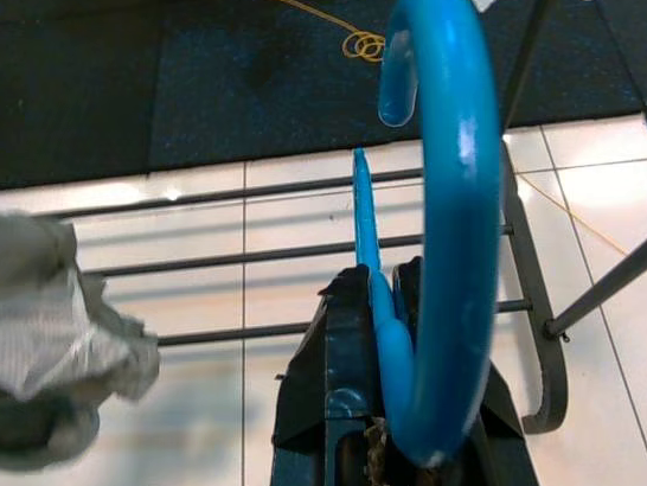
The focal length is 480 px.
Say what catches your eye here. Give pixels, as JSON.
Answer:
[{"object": "hanger", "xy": [441, 183]}]

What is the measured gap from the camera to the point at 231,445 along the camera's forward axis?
68.7 cm

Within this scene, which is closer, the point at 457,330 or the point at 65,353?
the point at 457,330

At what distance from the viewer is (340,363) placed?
6.9 cm

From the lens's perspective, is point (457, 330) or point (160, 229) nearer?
point (457, 330)

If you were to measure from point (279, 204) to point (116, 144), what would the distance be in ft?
1.135

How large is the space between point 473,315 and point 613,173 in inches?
34.43

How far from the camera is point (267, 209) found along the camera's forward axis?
2.728 ft

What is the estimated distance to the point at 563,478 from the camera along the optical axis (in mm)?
634

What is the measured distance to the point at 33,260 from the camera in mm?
277

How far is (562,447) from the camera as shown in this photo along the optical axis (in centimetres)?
64.8

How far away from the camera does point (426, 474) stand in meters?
0.063

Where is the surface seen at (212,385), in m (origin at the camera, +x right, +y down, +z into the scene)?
(-0.164, 0.211, 0.720)

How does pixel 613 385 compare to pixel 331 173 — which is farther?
pixel 331 173

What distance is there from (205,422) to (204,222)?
0.324m

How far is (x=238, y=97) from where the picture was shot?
916mm

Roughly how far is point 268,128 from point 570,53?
0.578 m

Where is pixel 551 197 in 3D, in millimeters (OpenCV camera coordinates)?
(376, -75, 783)
